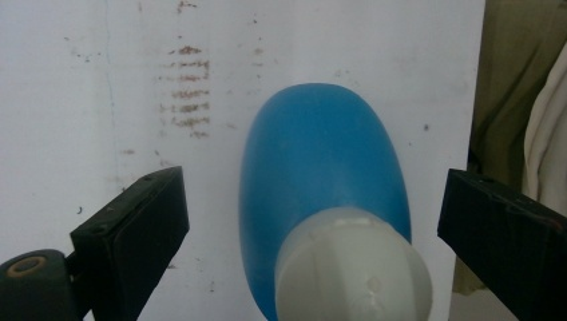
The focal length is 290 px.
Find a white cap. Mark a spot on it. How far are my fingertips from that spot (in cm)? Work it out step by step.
Where the fingertips would meet: at (308, 180), depth ≈ 11.4 cm
White cap: at (353, 276), depth ≈ 5.3 cm
Forward = object depth - fingertip depth = 5.3 - 11.4 = -6.1 cm
Right of the fingertips ≈ 0.3 cm
Down from the fingertips ≈ 1.4 cm
Total distance = sqrt(forward^2 + right^2 + down^2) = sqrt((-6.1)^2 + 0.3^2 + 1.4^2) = 6.3 cm
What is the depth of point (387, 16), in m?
0.232
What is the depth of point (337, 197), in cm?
7.1
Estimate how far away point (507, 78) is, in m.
0.347
